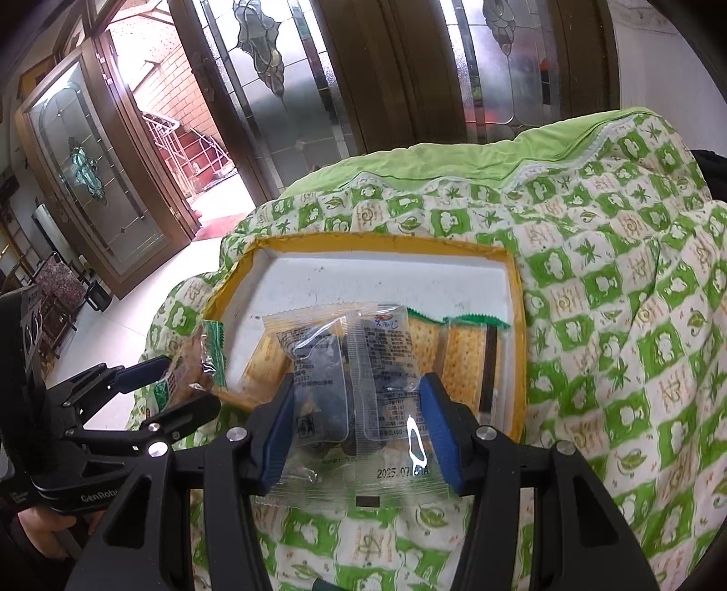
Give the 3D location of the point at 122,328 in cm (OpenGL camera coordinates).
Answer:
(-154.7, -14.5, -130.7)

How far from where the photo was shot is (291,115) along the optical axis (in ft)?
3.010

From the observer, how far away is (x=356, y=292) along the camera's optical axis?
28.9cm

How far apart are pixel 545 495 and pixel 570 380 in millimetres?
172

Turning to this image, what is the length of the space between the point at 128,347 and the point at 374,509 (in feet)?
5.493

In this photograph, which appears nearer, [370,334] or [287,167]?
[370,334]

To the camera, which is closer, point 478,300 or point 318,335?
point 318,335

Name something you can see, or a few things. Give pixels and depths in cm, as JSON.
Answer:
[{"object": "dark snack packet", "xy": [336, 391], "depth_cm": 11.0}]

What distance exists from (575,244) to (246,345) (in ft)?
1.169

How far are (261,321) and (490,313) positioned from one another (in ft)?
0.778

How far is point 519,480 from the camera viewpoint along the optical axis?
52 millimetres

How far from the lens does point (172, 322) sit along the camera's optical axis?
0.299 meters

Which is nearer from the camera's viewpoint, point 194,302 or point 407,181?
point 194,302

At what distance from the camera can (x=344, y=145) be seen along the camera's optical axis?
3.213ft

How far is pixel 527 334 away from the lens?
22.0 centimetres

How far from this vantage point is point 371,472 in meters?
0.098

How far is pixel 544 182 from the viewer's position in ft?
1.015

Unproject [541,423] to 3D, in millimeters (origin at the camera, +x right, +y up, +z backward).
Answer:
(140, -92, -171)
